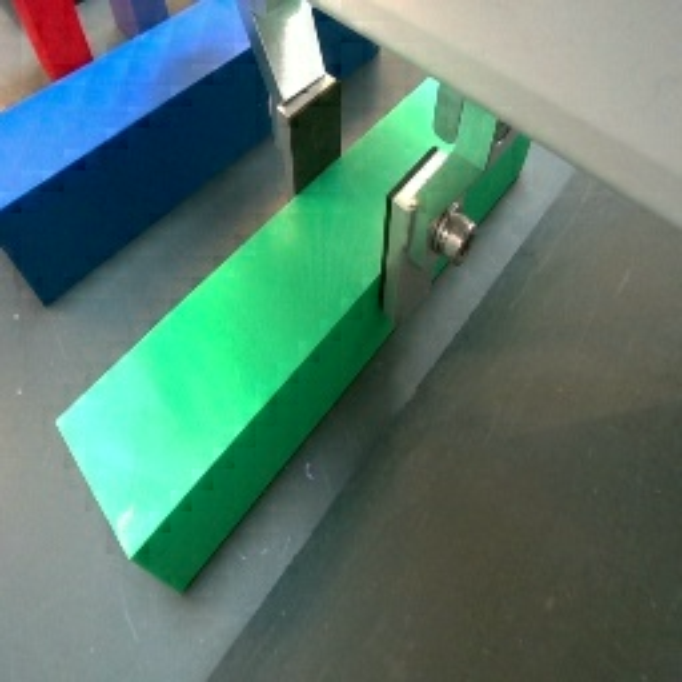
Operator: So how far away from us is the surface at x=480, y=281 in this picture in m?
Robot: 0.176
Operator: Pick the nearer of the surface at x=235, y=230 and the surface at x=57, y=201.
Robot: surface at x=57, y=201
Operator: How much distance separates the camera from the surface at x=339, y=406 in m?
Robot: 0.151
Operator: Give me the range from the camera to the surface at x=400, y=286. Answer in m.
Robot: 0.135
